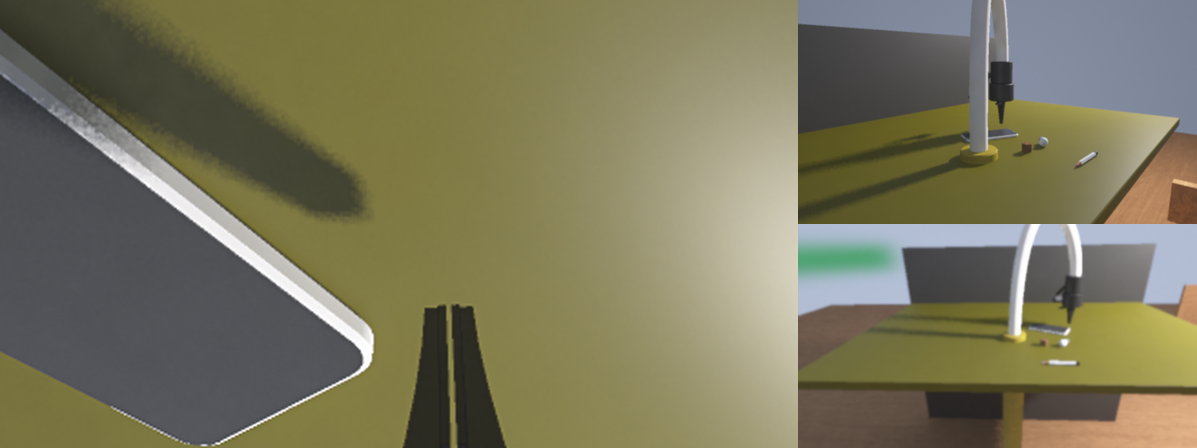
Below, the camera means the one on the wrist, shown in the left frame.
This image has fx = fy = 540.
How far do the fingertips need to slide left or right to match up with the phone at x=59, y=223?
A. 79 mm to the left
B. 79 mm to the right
A. 79 mm to the left
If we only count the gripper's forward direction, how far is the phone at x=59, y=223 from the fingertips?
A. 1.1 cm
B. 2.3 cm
A. 1.1 cm
